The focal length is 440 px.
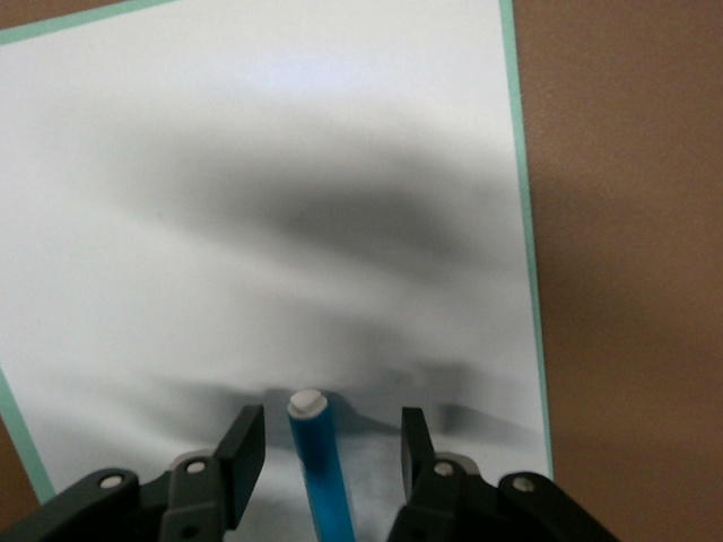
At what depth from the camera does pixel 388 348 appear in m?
0.166

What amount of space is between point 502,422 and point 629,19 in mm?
146

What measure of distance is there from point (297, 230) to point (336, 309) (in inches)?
1.28

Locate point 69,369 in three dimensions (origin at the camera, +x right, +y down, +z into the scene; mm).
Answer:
(-119, 39, 175)

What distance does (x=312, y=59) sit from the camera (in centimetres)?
14.2

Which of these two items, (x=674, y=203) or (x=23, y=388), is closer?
(x=674, y=203)

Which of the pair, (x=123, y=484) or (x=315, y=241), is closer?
(x=123, y=484)

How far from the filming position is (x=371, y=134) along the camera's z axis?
147 mm

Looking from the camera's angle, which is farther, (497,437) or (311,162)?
(497,437)

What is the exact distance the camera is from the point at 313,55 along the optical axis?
0.141 m

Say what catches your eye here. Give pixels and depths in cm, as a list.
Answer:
- marker (323, 473): 16.8 cm

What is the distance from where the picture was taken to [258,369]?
6.72 inches

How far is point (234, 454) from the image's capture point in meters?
0.124

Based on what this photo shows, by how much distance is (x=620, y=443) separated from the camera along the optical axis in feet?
0.569

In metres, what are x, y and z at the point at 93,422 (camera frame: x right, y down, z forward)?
(-0.113, 0.063, 0.181)

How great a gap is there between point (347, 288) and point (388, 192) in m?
0.038

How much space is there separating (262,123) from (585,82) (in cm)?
10.7

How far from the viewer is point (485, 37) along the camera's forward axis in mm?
138
